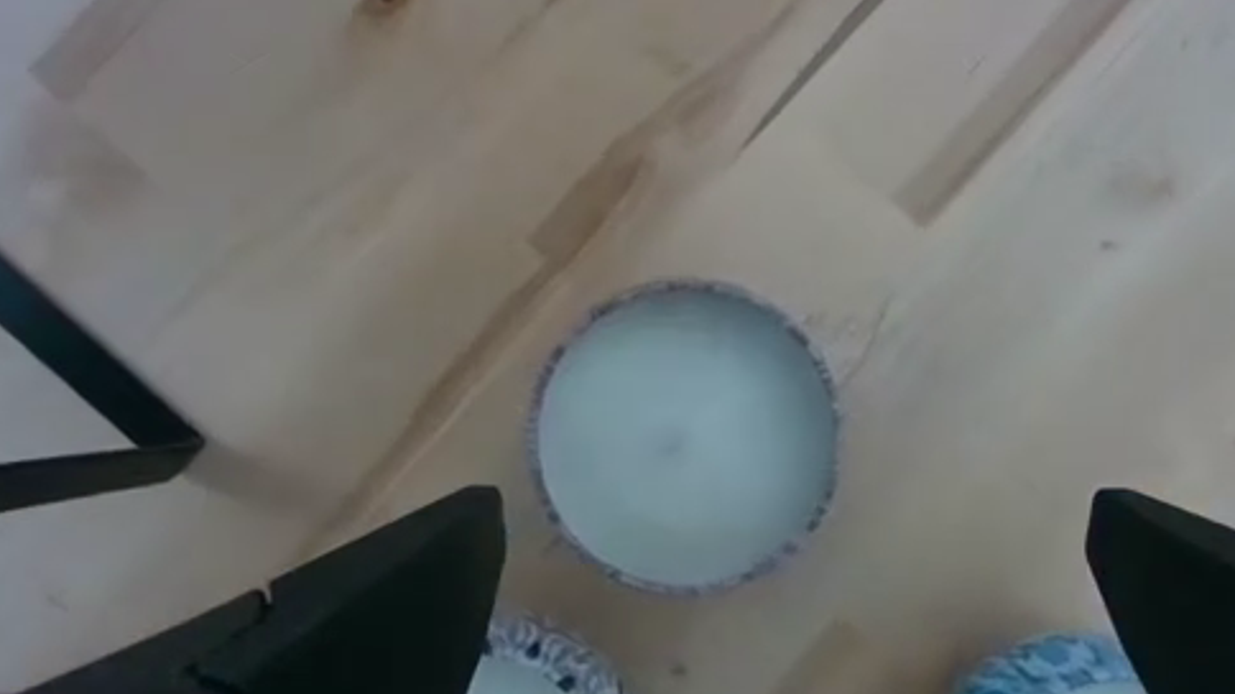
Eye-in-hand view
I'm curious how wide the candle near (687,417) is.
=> 2.3 inches
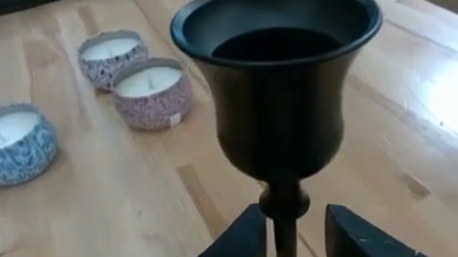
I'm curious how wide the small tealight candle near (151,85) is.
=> 2.3 inches
